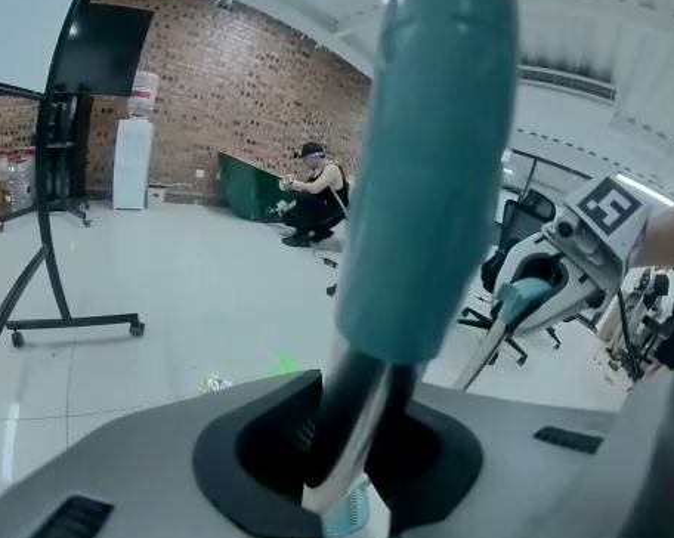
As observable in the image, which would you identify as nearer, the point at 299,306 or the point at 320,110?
the point at 299,306

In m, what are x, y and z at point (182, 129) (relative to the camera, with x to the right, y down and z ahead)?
(-1.617, -1.464, 1.806)

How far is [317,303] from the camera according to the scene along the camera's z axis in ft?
4.43

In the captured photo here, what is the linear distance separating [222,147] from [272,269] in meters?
1.75

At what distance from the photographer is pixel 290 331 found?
105.4 centimetres

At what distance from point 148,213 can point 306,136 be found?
218.4 cm

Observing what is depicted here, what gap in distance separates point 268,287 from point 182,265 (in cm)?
56.1

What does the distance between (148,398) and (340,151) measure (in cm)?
360.0

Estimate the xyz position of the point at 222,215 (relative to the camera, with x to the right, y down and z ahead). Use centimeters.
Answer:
(-126.2, -59.3, 225.0)

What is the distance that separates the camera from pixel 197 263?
1.29 m

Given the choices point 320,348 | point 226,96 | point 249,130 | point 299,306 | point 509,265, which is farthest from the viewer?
point 249,130

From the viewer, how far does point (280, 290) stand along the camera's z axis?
135.2 centimetres

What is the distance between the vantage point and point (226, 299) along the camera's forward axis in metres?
1.10

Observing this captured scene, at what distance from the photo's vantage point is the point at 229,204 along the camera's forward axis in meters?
2.28

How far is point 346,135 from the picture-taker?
3.15 meters

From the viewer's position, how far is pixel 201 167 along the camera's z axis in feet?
7.05

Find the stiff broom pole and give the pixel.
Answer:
[353,411]

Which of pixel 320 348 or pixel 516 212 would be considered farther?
pixel 516 212
